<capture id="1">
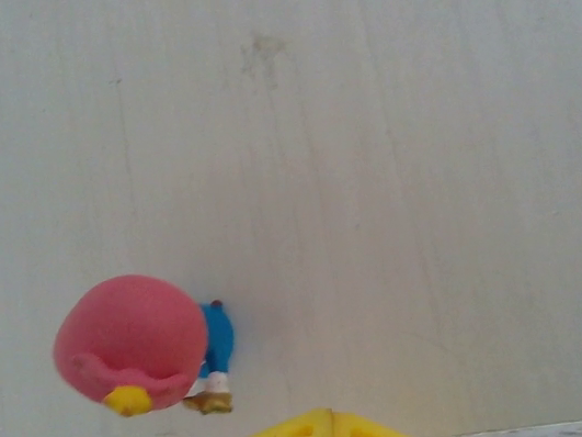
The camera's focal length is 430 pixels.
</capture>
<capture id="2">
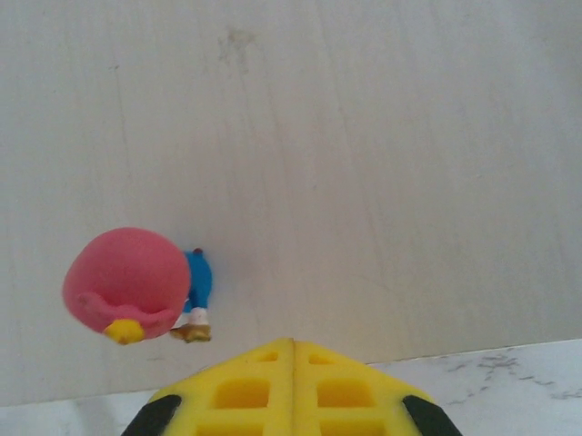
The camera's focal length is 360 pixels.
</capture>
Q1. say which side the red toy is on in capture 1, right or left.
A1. Left.

